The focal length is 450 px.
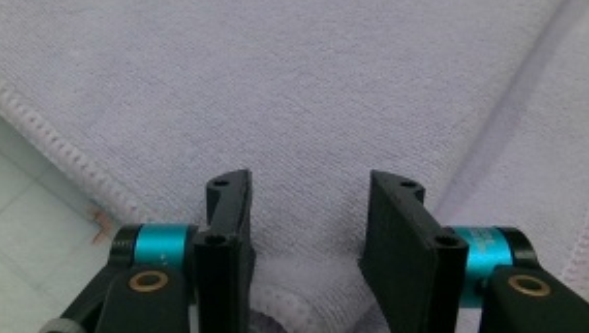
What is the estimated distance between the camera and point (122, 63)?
12.2cm

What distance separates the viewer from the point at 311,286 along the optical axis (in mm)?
90

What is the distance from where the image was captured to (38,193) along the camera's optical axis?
4.69 inches

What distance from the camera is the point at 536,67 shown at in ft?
0.524

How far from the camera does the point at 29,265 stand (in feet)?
0.356

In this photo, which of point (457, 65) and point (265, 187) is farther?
point (457, 65)

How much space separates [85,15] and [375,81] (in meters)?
0.086

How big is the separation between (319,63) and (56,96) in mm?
73

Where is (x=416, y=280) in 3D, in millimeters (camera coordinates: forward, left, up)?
(73, -20, -18)

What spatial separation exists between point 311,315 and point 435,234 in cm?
2.9

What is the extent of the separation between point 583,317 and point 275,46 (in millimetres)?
104

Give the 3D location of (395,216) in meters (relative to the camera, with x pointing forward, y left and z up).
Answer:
(0.082, -0.018, -0.009)

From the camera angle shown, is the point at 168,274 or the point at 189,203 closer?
the point at 168,274

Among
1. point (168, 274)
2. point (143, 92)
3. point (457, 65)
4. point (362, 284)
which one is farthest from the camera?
point (457, 65)

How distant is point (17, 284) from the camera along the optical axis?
10.6cm

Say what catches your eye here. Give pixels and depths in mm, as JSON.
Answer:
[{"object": "towel", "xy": [294, 65], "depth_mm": 134}]

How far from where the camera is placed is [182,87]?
0.121 m

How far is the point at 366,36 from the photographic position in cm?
14.7
